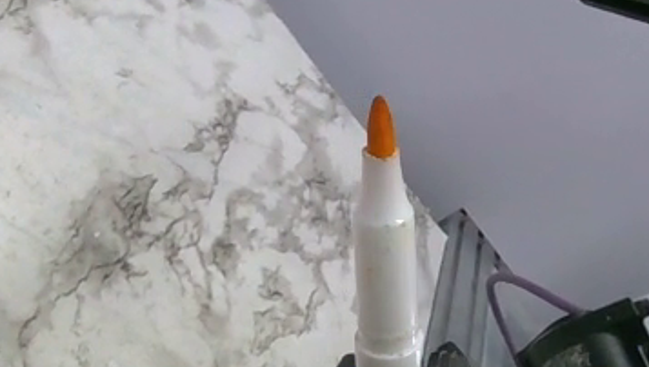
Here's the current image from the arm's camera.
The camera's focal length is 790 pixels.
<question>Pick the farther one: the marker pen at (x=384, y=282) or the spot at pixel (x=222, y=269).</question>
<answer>spot at pixel (x=222, y=269)</answer>
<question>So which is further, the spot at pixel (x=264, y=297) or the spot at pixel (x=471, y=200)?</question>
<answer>spot at pixel (x=471, y=200)</answer>
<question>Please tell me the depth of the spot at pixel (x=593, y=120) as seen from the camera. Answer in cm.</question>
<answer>68.2</answer>
